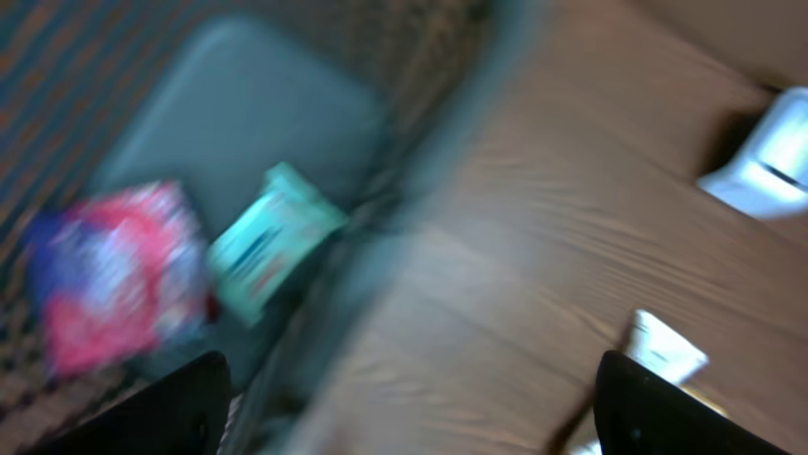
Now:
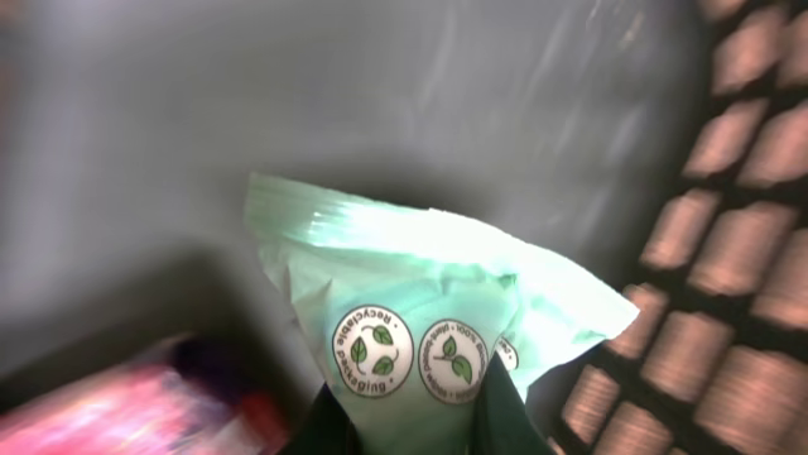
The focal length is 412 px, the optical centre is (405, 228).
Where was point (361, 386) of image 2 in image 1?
moved
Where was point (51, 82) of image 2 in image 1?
[154, 101]
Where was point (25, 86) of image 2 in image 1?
[146, 100]
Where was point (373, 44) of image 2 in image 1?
[284, 105]
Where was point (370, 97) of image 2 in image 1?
[280, 124]
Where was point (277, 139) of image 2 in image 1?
[239, 135]
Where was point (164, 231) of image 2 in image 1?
[183, 166]
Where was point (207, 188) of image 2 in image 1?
[206, 151]
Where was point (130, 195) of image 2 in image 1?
[172, 149]
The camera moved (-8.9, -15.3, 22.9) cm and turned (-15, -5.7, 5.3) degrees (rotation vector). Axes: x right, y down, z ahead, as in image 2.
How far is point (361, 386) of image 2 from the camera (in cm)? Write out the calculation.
In image 1: it moved, so can't triangulate
Depth ≈ 7.0 cm
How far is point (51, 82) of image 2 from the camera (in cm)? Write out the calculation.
In image 1: (154, 101)
Lens distortion: small
With the camera's turn undone = (154, 101) rotated by (15, 5.7, -5.3) degrees = (167, 6)
Disparity in x = 167 - 51 = 116 px
Pixels from centre = 167 - 405 = -238 px
Depth = (focal length × move right - pixels from centre × move ahead) / disparity = (412 × (-8.9) - (-238) × 22.9) / 116 = (-3666.8 - (-5450.2)) / 116 = 1783.4 / 116 = 15.4 cm
